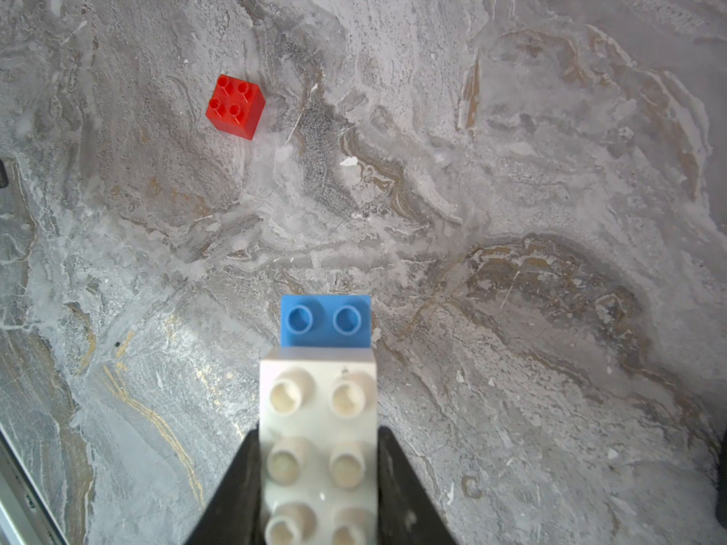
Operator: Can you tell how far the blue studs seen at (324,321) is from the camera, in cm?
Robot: 10.5 cm
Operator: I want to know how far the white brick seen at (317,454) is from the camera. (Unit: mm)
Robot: 82 mm
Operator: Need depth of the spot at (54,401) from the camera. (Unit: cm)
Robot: 21.9 cm
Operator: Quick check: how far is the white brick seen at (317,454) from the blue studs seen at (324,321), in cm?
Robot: 3.7 cm
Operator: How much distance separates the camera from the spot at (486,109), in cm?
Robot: 24.0 cm
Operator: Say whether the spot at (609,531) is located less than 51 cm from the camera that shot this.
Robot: yep
